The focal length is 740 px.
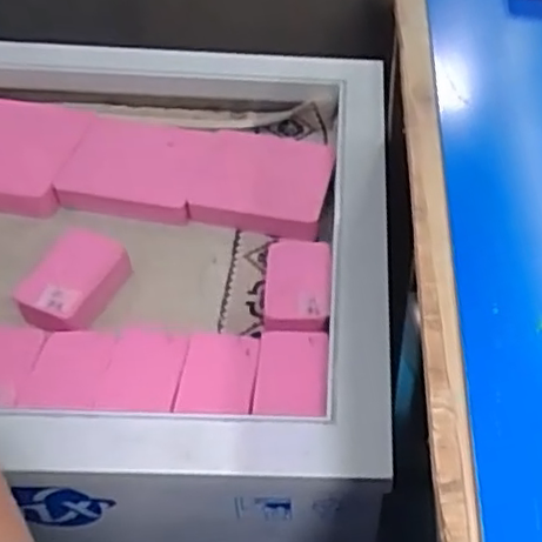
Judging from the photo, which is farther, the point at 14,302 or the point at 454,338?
the point at 14,302

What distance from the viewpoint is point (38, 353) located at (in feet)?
1.644

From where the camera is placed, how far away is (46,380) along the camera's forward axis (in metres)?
0.492

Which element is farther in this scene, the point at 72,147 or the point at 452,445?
the point at 72,147

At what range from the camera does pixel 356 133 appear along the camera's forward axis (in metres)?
0.586

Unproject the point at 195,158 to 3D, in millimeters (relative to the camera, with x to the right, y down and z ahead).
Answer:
(-59, -91, 615)

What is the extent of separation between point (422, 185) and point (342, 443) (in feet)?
0.535

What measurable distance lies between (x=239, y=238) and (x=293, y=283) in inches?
2.85

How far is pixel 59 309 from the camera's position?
1.671 feet

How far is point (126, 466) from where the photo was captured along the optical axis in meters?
0.412

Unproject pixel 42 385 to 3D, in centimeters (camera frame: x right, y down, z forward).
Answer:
(-14.1, 7.2, 49.0)

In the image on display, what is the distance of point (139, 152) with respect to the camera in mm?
623

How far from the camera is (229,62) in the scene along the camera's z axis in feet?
2.168

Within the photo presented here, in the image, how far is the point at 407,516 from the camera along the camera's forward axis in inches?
19.39

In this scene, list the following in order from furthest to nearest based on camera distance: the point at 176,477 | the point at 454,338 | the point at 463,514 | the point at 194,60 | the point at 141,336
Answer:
the point at 194,60 > the point at 141,336 > the point at 176,477 > the point at 454,338 > the point at 463,514

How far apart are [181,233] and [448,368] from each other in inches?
13.93

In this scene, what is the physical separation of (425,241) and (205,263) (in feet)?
0.940

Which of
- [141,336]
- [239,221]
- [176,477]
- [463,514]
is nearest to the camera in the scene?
[463,514]

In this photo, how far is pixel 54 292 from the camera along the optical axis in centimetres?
51.8

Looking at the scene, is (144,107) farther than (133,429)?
Yes

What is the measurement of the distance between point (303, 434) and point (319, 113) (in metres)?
0.335

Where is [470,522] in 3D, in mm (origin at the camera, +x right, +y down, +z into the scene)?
(63, 80, 227)

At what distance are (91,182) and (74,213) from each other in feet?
0.091
